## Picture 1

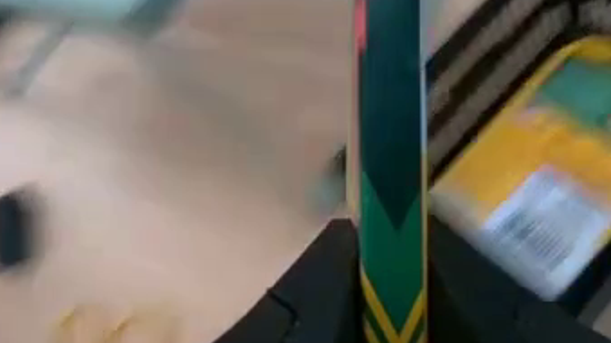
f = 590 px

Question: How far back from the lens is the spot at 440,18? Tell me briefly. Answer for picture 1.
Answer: Estimated at 32.6 centimeters.

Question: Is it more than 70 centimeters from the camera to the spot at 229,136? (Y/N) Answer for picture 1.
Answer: N

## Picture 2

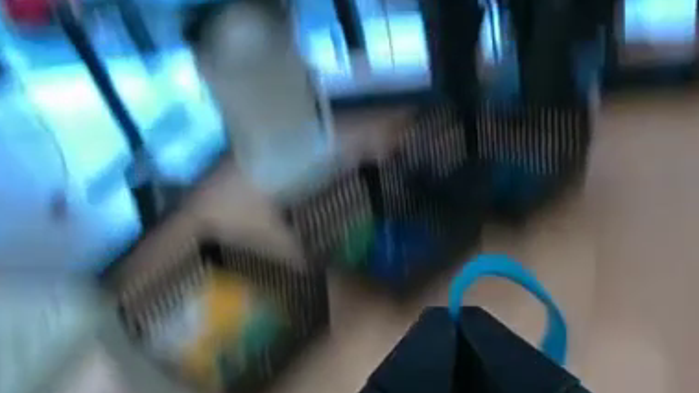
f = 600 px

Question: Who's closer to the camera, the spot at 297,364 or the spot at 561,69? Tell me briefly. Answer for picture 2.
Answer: The spot at 561,69.

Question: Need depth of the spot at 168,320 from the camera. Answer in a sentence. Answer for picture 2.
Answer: It's about 47.1 centimeters away.

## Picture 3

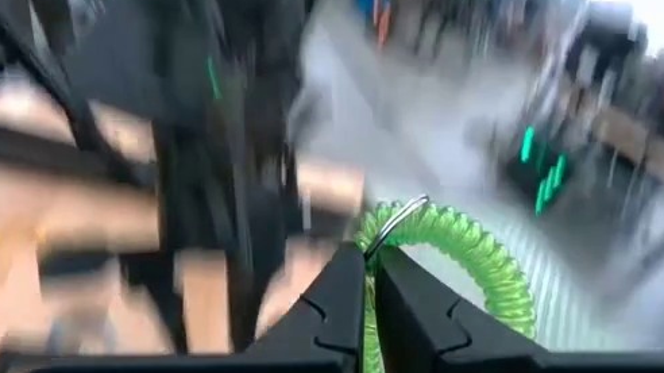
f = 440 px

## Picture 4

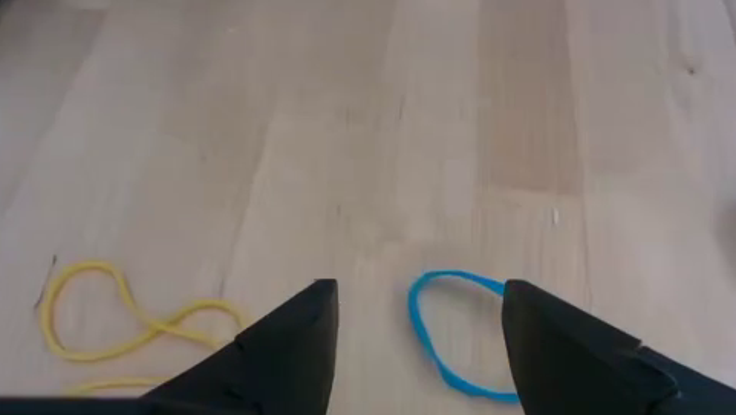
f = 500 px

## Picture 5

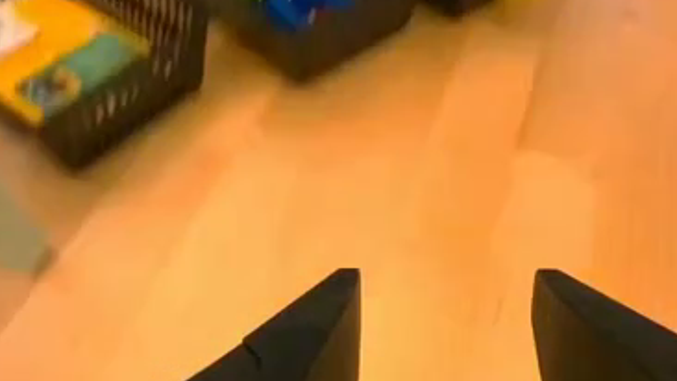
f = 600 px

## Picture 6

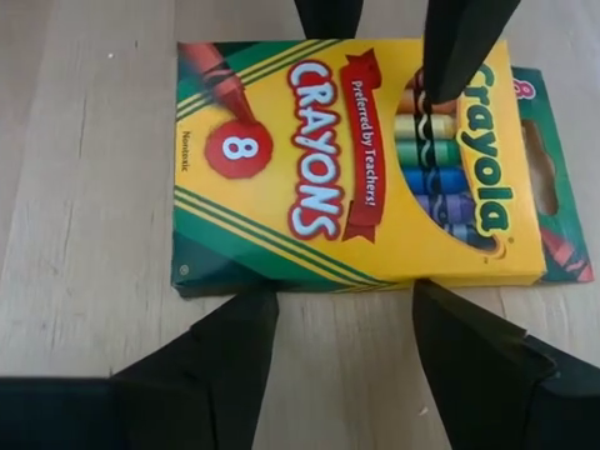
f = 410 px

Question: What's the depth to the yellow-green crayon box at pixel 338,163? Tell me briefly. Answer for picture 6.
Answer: Depth: 10.6 centimeters.

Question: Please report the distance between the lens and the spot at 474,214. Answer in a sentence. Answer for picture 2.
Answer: It's 44.1 centimeters away.

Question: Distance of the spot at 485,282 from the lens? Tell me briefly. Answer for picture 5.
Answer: Somewhere near 27.4 centimeters.

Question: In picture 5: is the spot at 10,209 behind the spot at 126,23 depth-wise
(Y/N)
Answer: N

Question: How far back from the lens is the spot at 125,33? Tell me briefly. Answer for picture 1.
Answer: 18.3 centimeters from the camera.

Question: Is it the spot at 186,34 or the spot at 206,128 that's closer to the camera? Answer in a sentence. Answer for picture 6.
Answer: That would be the spot at 206,128.

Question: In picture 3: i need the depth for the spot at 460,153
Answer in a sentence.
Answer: I'd say 371.4 centimeters.

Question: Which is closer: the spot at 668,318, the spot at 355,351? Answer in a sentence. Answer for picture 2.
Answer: The spot at 668,318 is nearer the lens.

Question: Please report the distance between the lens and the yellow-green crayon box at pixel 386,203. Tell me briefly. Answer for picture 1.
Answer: About 7.8 centimeters.

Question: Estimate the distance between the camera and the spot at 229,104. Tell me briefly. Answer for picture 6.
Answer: Estimated at 11.1 centimeters.

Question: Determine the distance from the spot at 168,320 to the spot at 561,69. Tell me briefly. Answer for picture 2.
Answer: Straight line: 35.2 centimeters.

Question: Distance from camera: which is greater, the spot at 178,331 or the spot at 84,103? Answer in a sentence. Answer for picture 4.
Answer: It's the spot at 84,103.

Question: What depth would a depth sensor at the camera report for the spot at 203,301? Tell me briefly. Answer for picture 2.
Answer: 47.7 centimeters, roughly.

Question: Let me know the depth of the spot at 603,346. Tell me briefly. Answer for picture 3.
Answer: About 220.5 centimeters.

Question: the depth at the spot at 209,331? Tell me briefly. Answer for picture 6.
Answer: Close to 7.3 centimeters.

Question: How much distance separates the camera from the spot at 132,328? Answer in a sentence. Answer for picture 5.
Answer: The depth is 26.4 centimeters.

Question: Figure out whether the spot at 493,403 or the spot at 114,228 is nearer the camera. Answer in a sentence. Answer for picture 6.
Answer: That's the spot at 493,403.

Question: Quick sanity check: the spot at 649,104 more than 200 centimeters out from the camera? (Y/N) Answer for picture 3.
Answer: Y

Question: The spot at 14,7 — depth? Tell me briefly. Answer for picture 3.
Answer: Looks like 45.0 centimeters.

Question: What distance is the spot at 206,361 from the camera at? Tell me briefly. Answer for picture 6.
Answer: Depth: 6.3 centimeters.

